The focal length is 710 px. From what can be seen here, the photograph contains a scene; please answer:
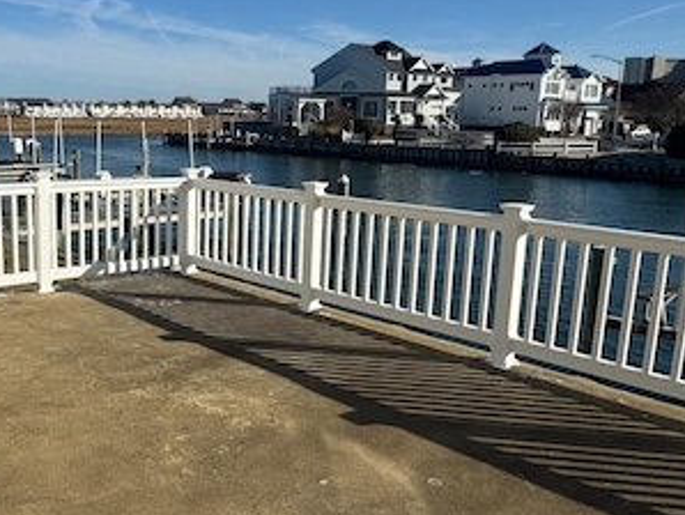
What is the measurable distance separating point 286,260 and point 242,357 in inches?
69.6

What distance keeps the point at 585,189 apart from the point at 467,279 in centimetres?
3185

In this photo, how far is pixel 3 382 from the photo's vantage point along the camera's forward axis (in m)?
3.27

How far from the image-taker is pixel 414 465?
2870 mm

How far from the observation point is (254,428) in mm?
3054

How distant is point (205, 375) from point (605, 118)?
2412 inches

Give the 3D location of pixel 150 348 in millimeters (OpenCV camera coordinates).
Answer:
(-1113, 527, 3980)

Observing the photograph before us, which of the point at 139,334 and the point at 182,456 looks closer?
the point at 182,456

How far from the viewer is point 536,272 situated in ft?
13.2

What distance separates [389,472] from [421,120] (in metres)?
57.8

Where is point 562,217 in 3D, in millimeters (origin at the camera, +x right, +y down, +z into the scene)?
(6731, -1277, 24874)

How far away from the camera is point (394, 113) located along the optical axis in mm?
57293

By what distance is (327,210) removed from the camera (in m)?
5.00

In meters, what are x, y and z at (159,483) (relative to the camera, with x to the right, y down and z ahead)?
(-0.67, 0.83, 2.52)

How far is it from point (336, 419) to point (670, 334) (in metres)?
8.56

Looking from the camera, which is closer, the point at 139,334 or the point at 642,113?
the point at 139,334

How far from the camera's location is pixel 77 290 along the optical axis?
5156 mm

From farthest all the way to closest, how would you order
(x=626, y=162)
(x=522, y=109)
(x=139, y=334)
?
(x=522, y=109)
(x=626, y=162)
(x=139, y=334)

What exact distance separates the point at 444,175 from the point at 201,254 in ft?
114

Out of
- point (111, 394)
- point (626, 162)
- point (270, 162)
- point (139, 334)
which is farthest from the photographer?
point (270, 162)

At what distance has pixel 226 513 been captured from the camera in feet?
7.80

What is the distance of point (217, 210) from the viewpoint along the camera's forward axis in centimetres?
580

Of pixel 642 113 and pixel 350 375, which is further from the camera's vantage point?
pixel 642 113
